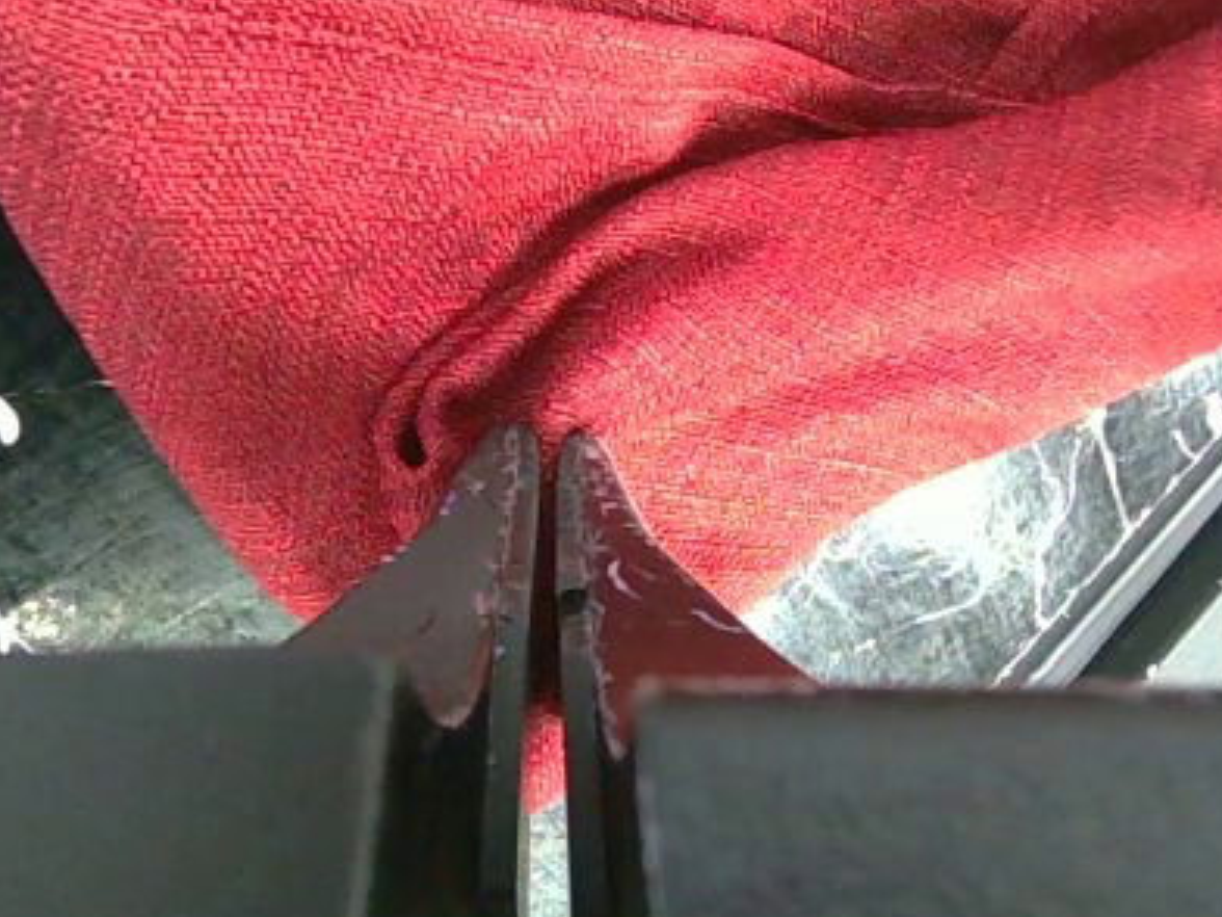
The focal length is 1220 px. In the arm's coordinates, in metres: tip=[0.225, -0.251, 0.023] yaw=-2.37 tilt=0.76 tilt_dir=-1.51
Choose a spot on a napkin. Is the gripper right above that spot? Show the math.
Napkin: pixel (600, 10)
Going straight down, the gripper lands at: (556, 459)
Offset right in the image ≈ 0.011 m
Offset up in the image ≈ 0.053 m
Image right, in the arm's axes = (cos(yaw), sin(yaw)) = (cos(-2.37), sin(-2.37)) = (-0.717, -0.697)
Image up, in the arm's axes = (-sin(yaw), cos(yaw)) = (0.697, -0.717)
Move = offset right × image right + offset up × image up = 0.011 × (-0.717, -0.697) + 0.053 × (0.697, -0.717) = (0.029, -0.046) m
Goal = tip + move = (0.225, -0.251) + (0.029, -0.046) = (0.254, -0.297) m
Distance to move = √(0.029² + (-0.046)²) = 0.054 m
Lined up (within 0.02 m)? 0.054 ≥ 0.02, so no
